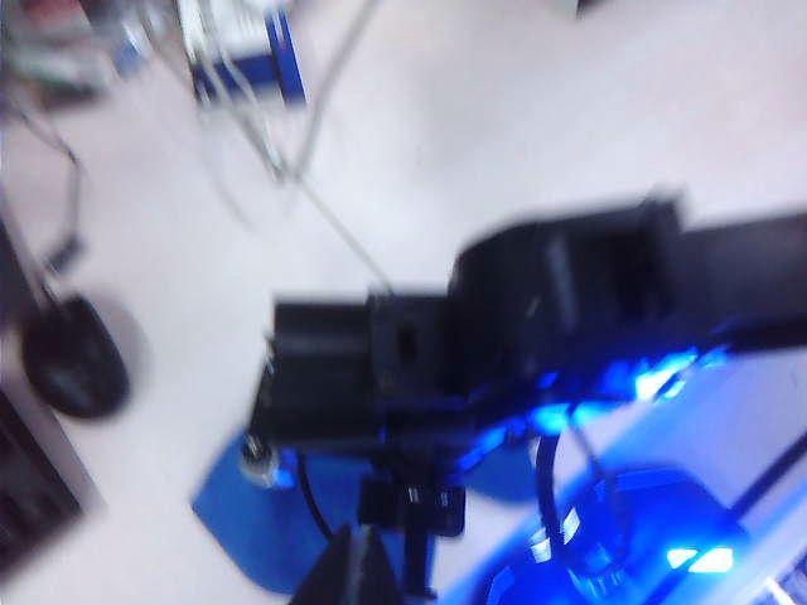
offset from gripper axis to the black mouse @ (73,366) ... left by 24 centimeters, down by 16 centimeters
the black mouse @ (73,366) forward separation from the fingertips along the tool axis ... 28 centimeters
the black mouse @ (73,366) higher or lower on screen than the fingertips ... higher
